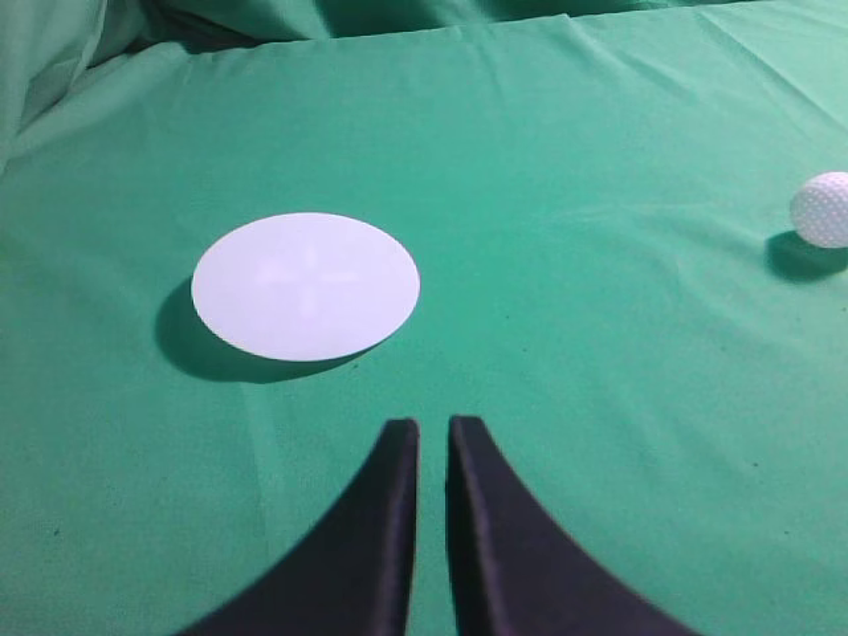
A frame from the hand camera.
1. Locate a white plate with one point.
[305, 286]
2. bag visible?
no
